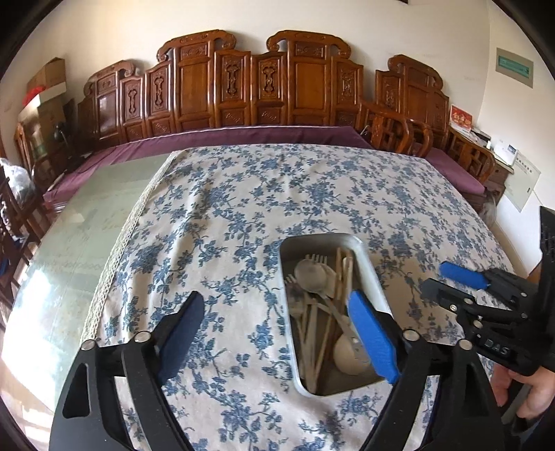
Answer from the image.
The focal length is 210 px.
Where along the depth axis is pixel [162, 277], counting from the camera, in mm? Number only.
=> 298
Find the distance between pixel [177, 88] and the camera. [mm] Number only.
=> 990
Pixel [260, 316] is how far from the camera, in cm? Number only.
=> 26.9
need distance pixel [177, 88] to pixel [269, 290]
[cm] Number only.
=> 136.1
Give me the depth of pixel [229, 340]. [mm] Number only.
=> 242
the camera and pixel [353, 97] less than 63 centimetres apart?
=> nope
